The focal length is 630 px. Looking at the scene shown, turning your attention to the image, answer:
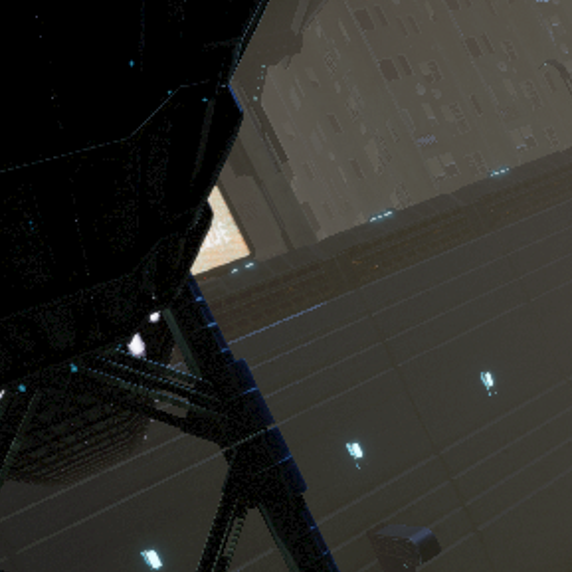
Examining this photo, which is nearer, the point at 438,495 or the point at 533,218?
the point at 438,495

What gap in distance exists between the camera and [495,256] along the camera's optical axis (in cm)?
2265

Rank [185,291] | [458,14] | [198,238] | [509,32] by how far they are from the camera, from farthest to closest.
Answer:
[509,32]
[458,14]
[185,291]
[198,238]

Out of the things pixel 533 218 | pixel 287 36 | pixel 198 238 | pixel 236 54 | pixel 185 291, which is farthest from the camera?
pixel 287 36

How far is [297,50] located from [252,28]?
26.8m

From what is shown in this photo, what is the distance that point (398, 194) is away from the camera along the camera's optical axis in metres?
37.6

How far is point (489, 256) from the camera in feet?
73.4

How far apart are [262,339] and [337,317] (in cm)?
256

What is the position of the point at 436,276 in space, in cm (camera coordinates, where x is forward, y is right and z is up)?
(2159, 523, 28)

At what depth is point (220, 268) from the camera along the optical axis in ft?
70.8

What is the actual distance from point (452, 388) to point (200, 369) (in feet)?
53.8

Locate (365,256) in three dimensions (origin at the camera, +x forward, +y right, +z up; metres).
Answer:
(21.75, 2.78, 0.91)

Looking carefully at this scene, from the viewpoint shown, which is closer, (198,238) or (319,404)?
(198,238)

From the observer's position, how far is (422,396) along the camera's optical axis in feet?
66.6

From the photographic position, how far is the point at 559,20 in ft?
134

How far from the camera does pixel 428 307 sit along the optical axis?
2114 centimetres

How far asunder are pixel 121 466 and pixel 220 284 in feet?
20.9

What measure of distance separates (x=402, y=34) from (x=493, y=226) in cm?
1802

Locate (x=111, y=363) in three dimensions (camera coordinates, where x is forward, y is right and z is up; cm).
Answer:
(542, -140, -67)

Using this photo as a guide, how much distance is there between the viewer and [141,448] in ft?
58.4

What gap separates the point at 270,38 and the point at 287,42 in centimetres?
72

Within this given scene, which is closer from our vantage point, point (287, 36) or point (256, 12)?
point (256, 12)

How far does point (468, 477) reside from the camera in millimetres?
19531
